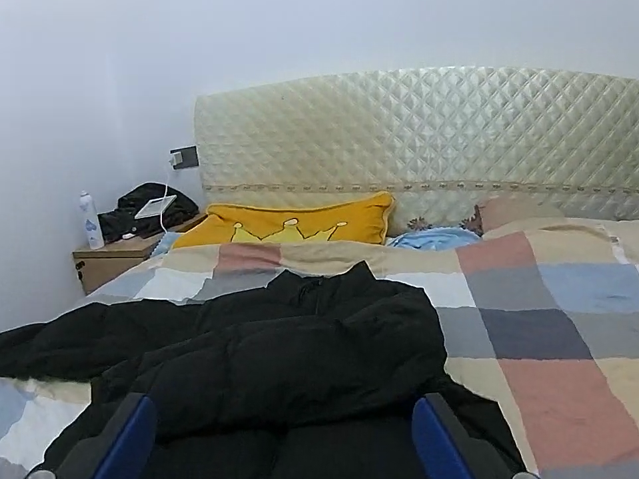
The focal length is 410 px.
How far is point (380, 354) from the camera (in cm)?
49.7
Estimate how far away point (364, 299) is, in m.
0.721
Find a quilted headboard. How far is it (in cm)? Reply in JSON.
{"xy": [440, 138], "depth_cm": 109.0}
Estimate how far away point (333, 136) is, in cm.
121.7
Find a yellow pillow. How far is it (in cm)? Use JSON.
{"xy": [362, 218], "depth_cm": 110.8}
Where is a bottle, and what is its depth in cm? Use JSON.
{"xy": [92, 231], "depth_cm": 141.6}
